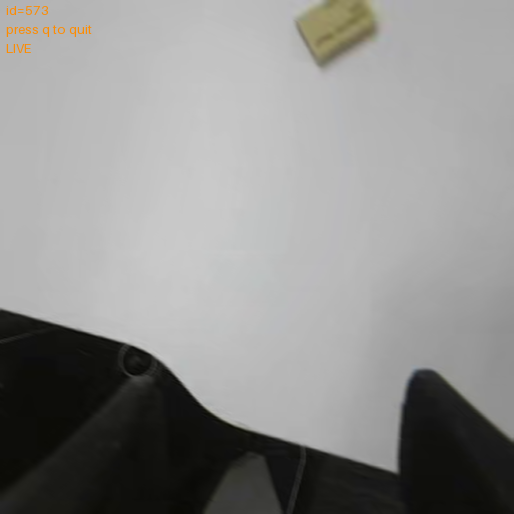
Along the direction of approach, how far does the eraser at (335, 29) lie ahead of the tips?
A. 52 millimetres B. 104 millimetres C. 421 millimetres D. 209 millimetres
D
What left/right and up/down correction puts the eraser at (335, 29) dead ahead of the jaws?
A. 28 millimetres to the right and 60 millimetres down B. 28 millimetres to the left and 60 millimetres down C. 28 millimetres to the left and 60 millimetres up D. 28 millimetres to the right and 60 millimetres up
D
